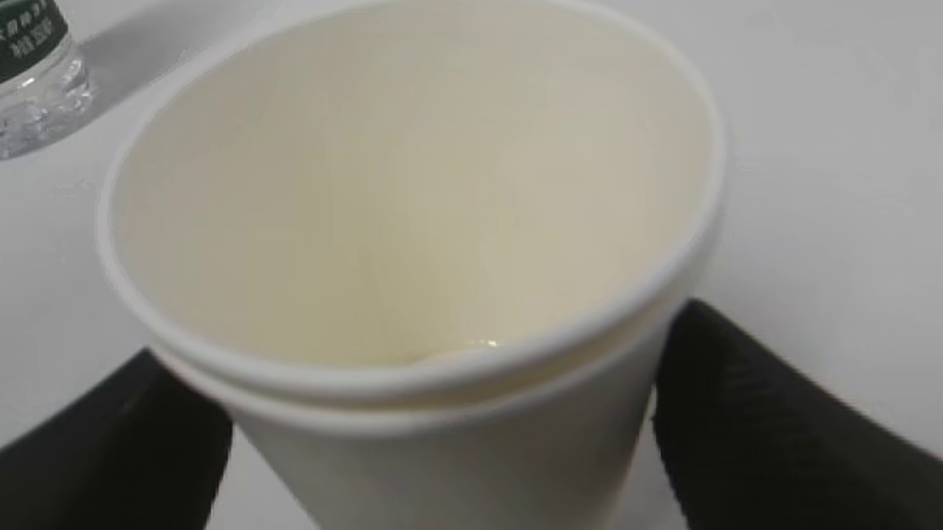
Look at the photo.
(1) How much farther forward along the gripper's axis is the cup at (x=417, y=237) than the fingertips? Tell me briefly.
Solution: The cup at (x=417, y=237) is 0.9 inches ahead.
(2) Based on the wrist camera, what up or down move of the end effector aligns it with the cup at (x=417, y=237)? Tell me briefly.
Solution: Roughly 0.3 inches up.
